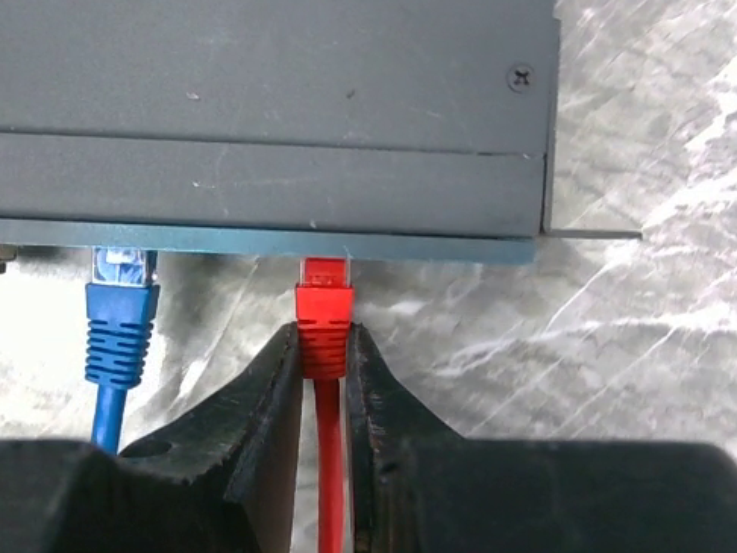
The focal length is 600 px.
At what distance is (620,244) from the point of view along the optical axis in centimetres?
16.1

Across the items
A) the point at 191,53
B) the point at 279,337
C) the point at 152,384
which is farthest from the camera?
the point at 152,384

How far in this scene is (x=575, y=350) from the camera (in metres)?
0.163

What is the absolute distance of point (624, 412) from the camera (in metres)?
0.165

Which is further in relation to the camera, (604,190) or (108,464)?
(604,190)

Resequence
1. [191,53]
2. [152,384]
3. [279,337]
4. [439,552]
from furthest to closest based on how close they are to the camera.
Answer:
[152,384], [279,337], [191,53], [439,552]

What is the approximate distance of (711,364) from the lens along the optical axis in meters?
0.166

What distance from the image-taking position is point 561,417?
16.4 cm

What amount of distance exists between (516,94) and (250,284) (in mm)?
80

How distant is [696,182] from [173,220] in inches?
5.33

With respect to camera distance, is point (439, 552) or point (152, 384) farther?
point (152, 384)

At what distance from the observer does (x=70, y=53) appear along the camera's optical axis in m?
0.107

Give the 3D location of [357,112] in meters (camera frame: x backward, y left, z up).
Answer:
(-0.114, 0.002, 0.031)

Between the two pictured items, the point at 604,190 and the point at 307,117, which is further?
the point at 604,190

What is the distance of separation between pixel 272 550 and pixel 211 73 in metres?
0.084

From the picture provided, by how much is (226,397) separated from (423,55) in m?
0.073

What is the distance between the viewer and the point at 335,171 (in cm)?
11.4

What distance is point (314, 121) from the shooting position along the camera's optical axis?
4.46 inches

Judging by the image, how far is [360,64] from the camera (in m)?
0.114

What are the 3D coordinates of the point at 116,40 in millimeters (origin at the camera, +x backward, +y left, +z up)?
(-108, 47, 44)

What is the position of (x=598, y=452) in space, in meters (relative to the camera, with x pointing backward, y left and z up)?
(-0.034, -0.013, -0.010)

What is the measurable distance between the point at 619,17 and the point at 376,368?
116 mm

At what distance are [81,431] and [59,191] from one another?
0.075 meters
